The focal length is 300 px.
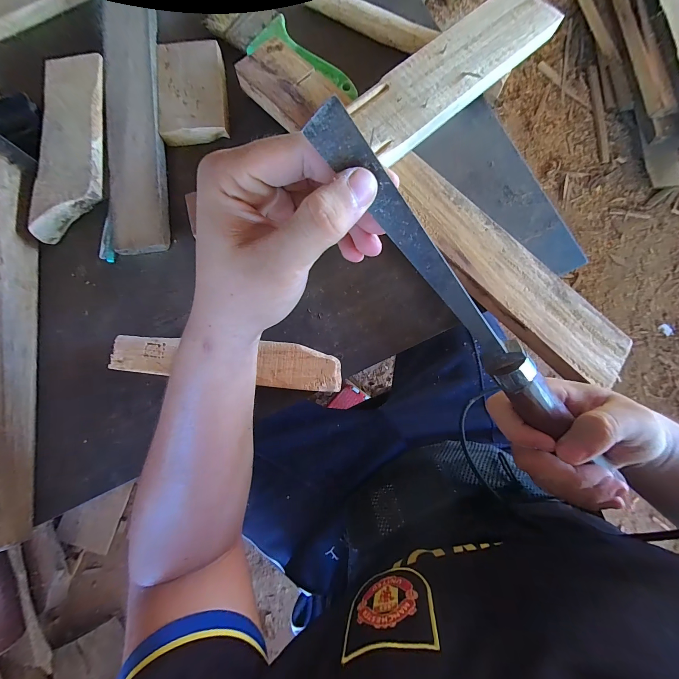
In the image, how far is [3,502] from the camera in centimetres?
25.0

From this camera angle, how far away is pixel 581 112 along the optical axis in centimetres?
111.8

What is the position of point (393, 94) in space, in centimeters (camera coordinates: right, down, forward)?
(5.1, -22.9, 27.6)

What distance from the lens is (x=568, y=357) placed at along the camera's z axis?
26.1 centimetres

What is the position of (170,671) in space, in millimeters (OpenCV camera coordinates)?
(-112, 219, 195)

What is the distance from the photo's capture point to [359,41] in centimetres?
33.6

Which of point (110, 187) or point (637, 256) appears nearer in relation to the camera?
point (110, 187)

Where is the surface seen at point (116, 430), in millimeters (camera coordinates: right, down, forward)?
(-220, 90, 291)

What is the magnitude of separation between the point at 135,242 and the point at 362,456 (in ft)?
1.226

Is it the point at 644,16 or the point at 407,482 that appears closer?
the point at 407,482

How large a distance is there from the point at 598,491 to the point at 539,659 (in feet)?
0.353

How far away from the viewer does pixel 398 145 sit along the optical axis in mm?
269

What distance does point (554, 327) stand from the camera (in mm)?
266

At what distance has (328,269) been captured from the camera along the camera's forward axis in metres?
0.304

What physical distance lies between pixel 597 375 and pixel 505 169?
0.226 metres

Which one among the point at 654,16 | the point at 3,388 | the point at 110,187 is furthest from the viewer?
the point at 654,16

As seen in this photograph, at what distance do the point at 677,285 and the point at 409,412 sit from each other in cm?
126.5

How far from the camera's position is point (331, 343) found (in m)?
0.294

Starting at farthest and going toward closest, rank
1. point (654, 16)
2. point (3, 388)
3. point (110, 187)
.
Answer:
point (654, 16) > point (110, 187) > point (3, 388)

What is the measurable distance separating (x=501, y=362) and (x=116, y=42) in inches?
18.39

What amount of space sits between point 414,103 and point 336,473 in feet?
1.431

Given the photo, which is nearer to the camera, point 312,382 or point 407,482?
point 312,382

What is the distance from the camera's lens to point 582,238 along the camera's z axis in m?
1.085
